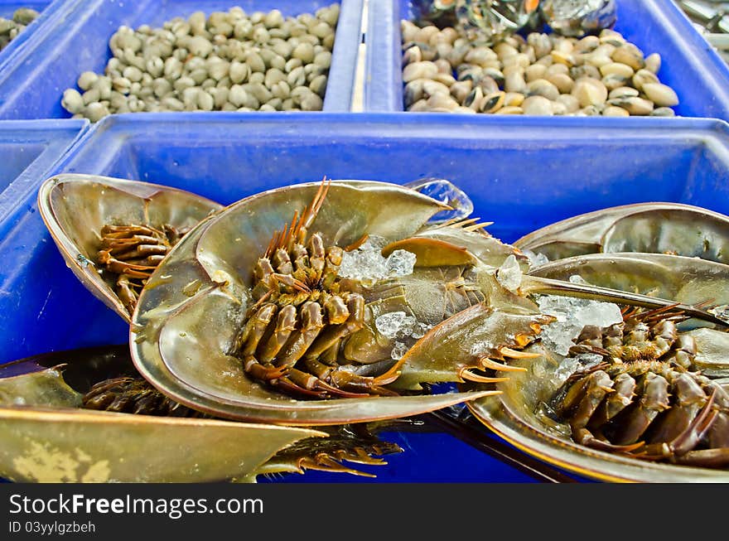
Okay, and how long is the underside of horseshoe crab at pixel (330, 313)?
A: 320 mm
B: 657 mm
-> A
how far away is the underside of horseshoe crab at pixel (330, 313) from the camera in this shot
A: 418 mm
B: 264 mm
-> A
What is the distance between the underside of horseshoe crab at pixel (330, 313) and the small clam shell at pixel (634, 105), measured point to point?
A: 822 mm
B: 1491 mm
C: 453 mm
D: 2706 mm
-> C
